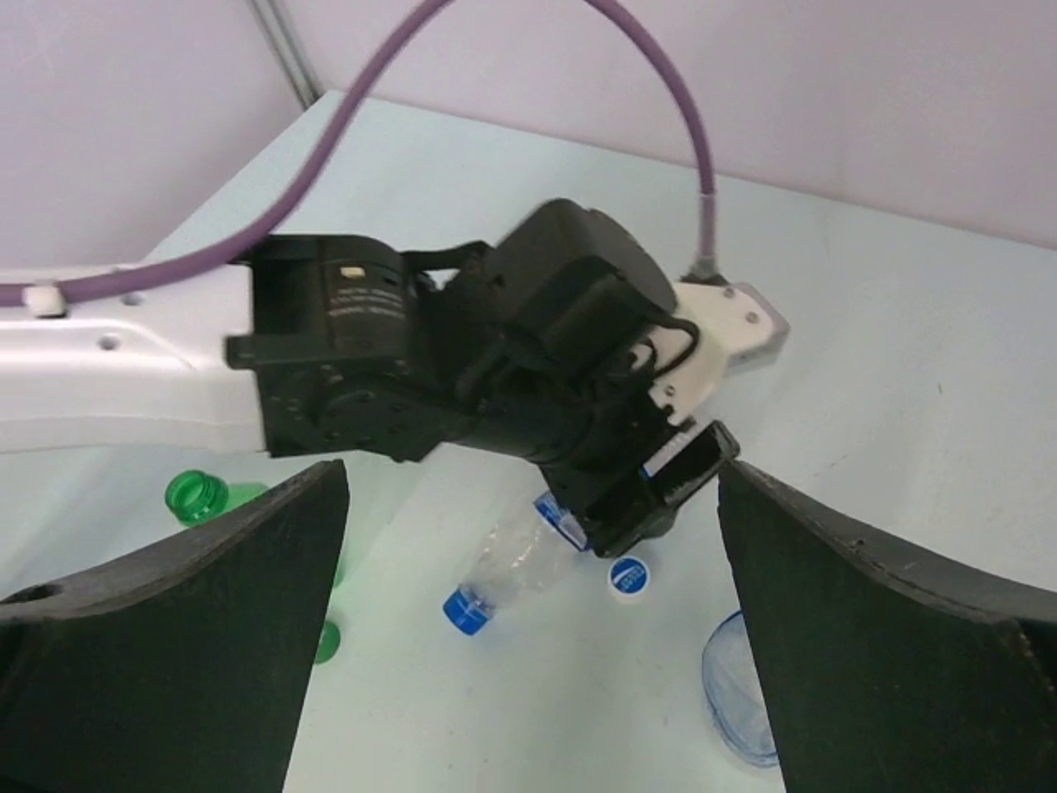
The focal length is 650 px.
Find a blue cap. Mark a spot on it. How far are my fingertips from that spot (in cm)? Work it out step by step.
Where the fingertips would meet: at (530, 473), depth ≈ 14.9 cm
Blue cap: at (468, 612), depth ≈ 43.4 cm
Ahead = object depth - fingertip depth = 43.4 - 14.9 = 28.5 cm
Right of the fingertips ≈ -4.4 cm
Down from the fingertips ≈ 12.5 cm
Straight-line distance = √(ahead² + right² + down²) = √(28.5² + (-4.4)² + 12.5²) = 31.4 cm
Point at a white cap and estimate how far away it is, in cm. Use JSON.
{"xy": [630, 574], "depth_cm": 44.2}
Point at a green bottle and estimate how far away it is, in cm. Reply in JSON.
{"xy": [200, 496], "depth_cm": 36.5}
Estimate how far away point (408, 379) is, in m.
0.233
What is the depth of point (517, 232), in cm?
25.3
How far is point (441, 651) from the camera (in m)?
0.447
